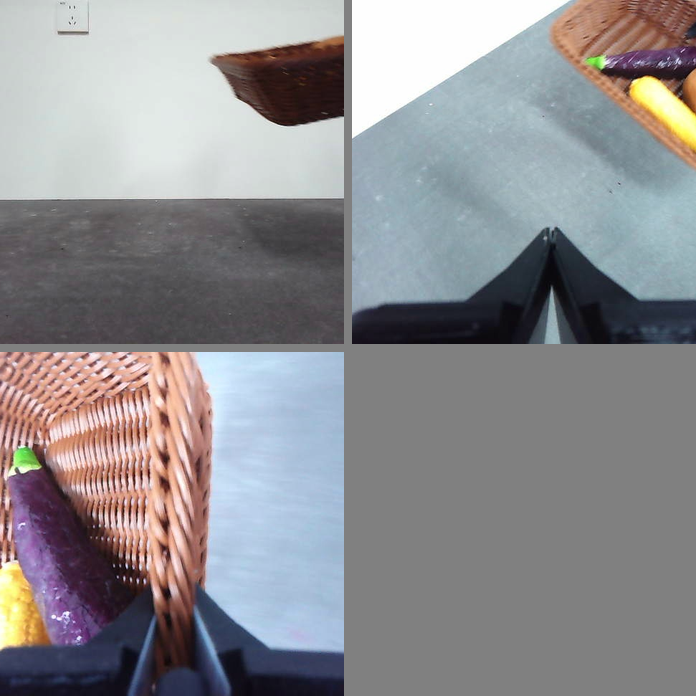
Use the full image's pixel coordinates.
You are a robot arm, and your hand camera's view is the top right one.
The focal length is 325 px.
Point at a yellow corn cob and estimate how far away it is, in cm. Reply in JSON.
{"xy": [671, 115], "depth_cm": 42.4}
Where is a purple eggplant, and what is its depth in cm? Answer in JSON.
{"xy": [653, 62], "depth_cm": 46.6}
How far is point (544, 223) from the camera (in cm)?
57.7
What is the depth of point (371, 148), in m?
0.728
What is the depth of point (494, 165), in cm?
66.6
